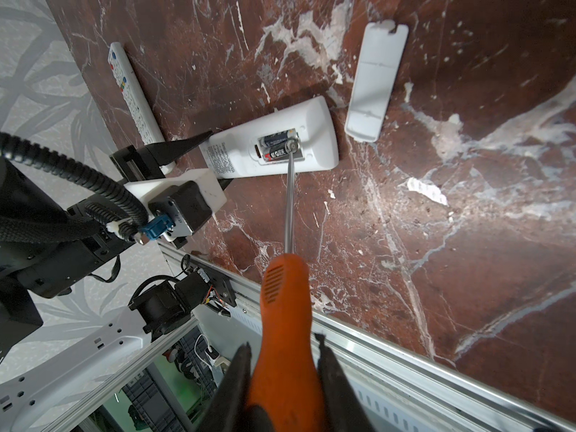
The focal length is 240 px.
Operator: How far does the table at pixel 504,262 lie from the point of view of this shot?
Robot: Approx. 14.9 cm
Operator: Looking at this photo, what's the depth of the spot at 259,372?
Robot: Approx. 7.2 cm
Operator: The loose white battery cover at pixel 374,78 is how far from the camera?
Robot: Approx. 15.1 cm
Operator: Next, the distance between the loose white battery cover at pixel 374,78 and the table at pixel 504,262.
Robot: Approx. 12.9 cm
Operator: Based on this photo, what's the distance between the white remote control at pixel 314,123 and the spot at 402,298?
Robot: Approx. 15.5 cm
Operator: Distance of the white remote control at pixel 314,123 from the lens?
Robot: Approx. 17.5 cm
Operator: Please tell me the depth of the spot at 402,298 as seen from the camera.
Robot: Approx. 21.1 cm
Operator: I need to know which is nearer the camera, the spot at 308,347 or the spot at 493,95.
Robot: The spot at 308,347
